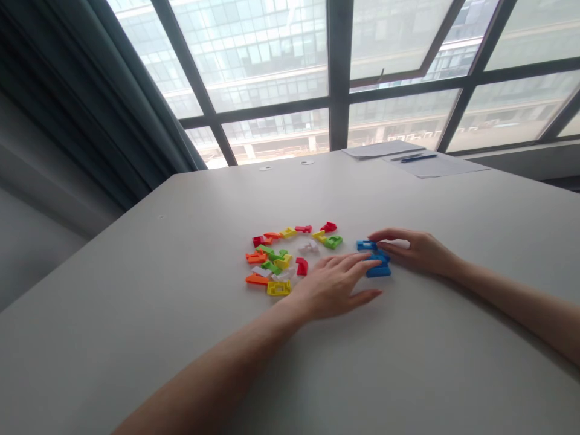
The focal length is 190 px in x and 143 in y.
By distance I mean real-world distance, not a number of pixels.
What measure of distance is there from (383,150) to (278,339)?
3.192ft

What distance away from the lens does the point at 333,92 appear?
3.690 feet

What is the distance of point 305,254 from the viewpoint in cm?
37.8

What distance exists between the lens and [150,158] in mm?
1113

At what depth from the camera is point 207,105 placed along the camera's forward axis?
1.119 metres

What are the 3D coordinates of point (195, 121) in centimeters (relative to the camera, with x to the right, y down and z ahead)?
(-58.8, -79.0, 116.1)

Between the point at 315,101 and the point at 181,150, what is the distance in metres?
0.909

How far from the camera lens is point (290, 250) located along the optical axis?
0.394 meters

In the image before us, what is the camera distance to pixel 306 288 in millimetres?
270

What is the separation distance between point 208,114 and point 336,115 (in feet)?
2.601

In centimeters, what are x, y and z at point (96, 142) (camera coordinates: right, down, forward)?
(-104.0, -53.7, 99.0)

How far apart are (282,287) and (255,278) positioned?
5.0 centimetres

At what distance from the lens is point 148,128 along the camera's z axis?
994mm

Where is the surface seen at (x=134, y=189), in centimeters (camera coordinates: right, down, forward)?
(-99.6, -23.8, 118.6)

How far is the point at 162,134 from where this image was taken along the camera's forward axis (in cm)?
102.3

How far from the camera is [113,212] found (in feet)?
3.845

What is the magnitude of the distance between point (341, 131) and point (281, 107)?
0.441m
